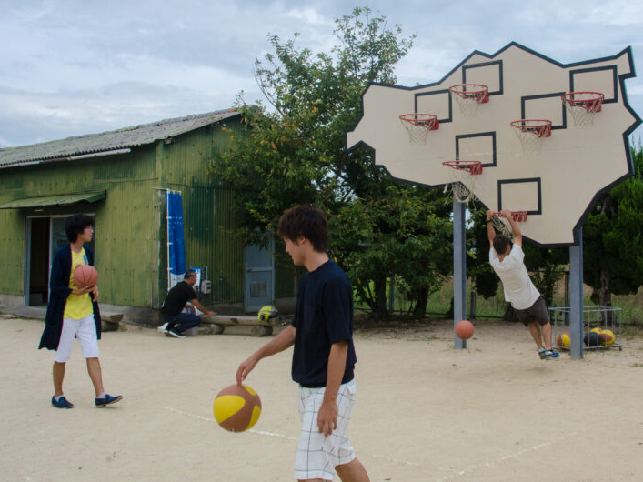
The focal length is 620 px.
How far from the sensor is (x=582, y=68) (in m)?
8.83

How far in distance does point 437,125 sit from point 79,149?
336 inches

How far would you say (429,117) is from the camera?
9923mm

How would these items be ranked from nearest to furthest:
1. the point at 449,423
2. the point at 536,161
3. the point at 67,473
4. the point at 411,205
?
the point at 67,473 → the point at 449,423 → the point at 536,161 → the point at 411,205

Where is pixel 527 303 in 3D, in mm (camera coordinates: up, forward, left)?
(-798, 7987, -2634)

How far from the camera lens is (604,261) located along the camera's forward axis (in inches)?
470

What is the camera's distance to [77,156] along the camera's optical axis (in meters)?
13.5

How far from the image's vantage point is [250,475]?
4.32 meters

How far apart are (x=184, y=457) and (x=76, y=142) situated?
1356cm

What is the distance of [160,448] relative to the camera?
4910 millimetres

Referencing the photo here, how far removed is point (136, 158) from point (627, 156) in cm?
910

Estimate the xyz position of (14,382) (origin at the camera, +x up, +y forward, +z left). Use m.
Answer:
(-1.71, 7.47, 3.72)

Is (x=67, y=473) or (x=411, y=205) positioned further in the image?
(x=411, y=205)

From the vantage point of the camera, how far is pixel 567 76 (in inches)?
351

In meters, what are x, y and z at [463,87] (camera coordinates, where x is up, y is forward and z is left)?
(2.39, 9.71, -2.21)

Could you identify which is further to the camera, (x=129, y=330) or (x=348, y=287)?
(x=129, y=330)

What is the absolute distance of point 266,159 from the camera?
39.8 feet

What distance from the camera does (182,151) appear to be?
12871 millimetres

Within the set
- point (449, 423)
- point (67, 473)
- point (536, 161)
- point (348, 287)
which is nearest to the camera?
point (348, 287)

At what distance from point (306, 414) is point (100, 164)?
11.7 meters

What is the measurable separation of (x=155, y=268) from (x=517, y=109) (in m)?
7.38

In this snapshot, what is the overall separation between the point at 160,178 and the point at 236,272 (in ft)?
9.55

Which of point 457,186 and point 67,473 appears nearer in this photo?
point 67,473
